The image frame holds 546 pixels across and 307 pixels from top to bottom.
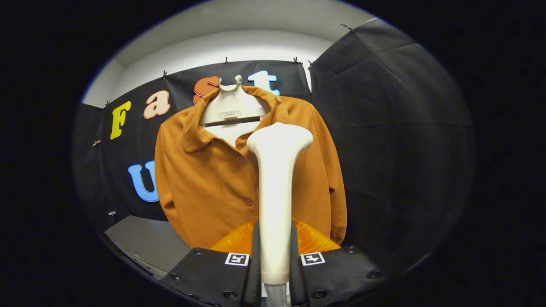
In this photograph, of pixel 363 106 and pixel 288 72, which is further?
pixel 288 72

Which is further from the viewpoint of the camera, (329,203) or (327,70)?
(327,70)

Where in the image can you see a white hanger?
(232, 108)

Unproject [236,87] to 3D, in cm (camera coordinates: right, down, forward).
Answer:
(-10.0, -20.7, 30.0)

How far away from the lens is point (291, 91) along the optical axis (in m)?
0.97

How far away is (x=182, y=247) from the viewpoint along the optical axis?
0.24 metres

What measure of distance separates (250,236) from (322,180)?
0.801 feet

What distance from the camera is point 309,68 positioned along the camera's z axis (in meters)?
1.02

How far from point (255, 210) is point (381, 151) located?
0.61 m

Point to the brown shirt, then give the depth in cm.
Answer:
(204, 179), 26.4 cm

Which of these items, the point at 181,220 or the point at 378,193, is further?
the point at 378,193

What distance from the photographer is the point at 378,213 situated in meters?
0.51

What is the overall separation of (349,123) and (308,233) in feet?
2.57

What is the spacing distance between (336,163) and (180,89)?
1.08 metres

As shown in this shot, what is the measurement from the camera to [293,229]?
0.355 feet

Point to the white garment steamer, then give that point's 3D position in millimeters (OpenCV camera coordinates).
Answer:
[276,192], at (0, 34, 123)

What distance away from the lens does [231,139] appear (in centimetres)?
26.7

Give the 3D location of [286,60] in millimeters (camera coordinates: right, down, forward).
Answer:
(93, -1039, 967)

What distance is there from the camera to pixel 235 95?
298 mm

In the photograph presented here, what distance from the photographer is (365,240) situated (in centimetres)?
53.2
